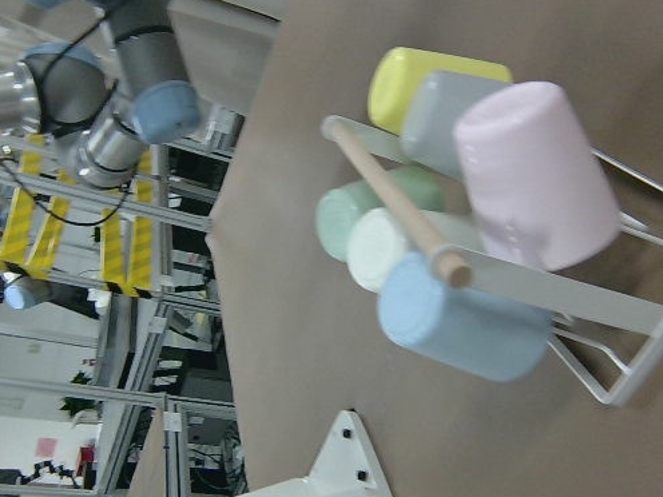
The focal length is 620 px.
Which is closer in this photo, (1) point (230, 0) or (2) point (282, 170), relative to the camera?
(2) point (282, 170)

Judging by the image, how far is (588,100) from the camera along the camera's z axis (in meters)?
0.483

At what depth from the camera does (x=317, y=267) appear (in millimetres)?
922

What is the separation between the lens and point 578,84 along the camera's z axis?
0.499m

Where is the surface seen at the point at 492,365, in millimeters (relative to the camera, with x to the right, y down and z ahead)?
(94, 69, 360)

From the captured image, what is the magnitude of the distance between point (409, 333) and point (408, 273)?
3.4 centimetres

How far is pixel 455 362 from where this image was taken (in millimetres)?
359

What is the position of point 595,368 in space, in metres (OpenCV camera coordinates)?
(0.179, 0.081, 0.415)

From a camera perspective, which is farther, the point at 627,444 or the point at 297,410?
the point at 297,410

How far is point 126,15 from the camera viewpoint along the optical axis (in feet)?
2.232

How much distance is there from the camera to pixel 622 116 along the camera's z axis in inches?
17.65

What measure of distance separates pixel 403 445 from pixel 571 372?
0.225 metres

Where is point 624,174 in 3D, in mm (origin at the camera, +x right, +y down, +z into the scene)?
(204, -52, 431)

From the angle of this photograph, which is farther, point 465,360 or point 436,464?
point 436,464

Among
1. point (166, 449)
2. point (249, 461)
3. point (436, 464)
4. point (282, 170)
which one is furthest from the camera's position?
point (166, 449)

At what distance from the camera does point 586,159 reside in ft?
1.025

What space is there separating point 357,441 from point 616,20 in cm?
46.0

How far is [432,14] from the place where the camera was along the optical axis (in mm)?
773

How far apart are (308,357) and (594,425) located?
51.4 centimetres

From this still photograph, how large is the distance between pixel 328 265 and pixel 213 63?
4.413ft

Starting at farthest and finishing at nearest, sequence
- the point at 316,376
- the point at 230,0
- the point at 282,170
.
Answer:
the point at 230,0 > the point at 282,170 > the point at 316,376

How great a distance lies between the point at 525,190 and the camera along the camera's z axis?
1.017 feet

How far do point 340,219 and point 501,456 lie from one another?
22.4 cm
